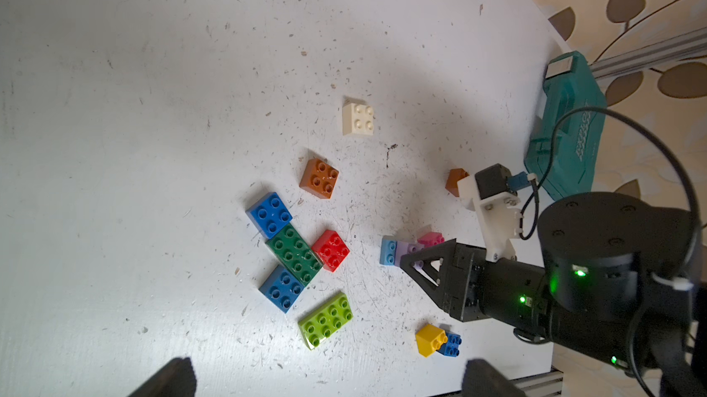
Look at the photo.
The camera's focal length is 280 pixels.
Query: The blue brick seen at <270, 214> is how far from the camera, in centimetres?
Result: About 26.9 centimetres from the camera.
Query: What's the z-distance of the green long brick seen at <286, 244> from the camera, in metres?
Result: Somewhere near 0.289 metres.
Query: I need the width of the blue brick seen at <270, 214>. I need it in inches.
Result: Best guess: 1.3 inches.
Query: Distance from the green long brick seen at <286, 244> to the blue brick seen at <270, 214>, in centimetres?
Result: They're about 3.8 centimetres apart.
